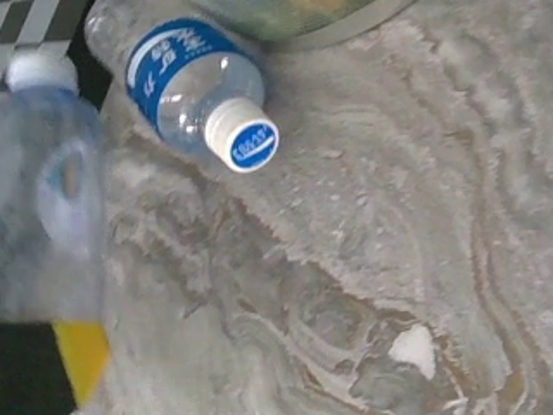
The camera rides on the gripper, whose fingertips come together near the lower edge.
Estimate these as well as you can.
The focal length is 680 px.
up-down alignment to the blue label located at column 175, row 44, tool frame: down by 3 centimeters
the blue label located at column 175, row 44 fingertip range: 27 centimeters
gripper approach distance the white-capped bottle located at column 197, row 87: 24 centimeters
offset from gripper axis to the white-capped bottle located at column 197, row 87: left by 4 centimeters, then down by 4 centimeters
